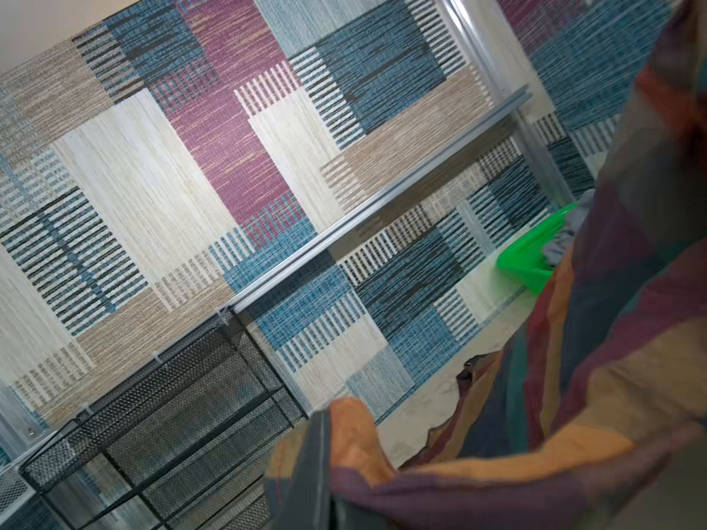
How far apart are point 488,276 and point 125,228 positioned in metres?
0.815

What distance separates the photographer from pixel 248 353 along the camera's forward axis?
0.613 metres

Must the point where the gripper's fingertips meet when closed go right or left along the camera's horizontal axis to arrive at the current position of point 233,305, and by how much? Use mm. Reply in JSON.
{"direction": "left", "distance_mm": 221}

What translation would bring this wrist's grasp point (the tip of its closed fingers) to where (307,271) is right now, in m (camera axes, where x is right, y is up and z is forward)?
(-0.096, 0.036, 0.554)

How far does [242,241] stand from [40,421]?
1.565 ft

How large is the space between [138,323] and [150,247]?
0.141 m

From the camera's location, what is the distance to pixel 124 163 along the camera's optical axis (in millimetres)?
528

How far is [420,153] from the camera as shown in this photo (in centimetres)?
71.6

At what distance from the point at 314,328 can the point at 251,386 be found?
173mm

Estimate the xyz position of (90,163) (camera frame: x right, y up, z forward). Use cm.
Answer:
(-49.5, 17.8, 51.1)

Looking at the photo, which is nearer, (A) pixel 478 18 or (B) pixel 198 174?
(B) pixel 198 174

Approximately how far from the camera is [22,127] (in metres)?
0.478

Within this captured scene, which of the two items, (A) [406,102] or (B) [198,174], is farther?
(A) [406,102]

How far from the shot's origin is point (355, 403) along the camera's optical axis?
9.4cm

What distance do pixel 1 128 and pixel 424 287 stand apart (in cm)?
88.3

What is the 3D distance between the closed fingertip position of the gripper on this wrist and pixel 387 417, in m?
0.628

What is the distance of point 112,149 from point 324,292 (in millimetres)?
490

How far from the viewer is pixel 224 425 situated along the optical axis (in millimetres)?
515

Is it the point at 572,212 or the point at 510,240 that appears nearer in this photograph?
the point at 572,212

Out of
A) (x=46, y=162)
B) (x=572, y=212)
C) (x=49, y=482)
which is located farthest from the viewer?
(x=572, y=212)

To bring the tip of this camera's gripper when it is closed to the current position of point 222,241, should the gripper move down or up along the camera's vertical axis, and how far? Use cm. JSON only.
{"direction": "up", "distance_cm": 9.4}

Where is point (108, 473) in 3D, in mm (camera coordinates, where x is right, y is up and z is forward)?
(-455, -364, 523)

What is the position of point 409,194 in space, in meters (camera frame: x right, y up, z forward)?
(0.129, 0.158, 0.715)

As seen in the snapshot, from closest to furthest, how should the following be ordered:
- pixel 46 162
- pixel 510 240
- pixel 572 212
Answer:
1. pixel 46 162
2. pixel 572 212
3. pixel 510 240

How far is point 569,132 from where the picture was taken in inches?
27.71

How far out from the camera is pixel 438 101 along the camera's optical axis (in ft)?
2.379

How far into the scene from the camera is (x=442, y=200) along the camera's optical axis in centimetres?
74.1
